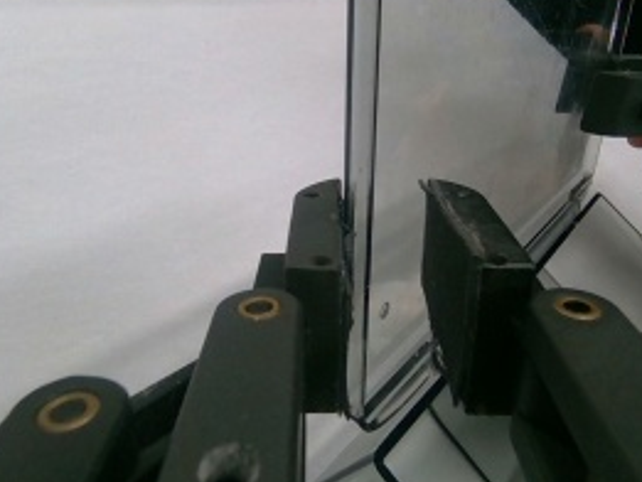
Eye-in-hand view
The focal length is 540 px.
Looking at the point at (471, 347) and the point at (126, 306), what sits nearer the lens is the point at (471, 347).
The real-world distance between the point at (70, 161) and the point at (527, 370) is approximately 13.8 cm.
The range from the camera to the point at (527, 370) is 7.6 cm.
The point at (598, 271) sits 28.4 cm from the camera.
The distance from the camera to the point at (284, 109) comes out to 22.6 cm.
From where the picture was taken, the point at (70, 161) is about 15.8 cm away.
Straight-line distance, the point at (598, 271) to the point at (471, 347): 24.0 cm.
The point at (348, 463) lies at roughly 14.5 cm from the camera.
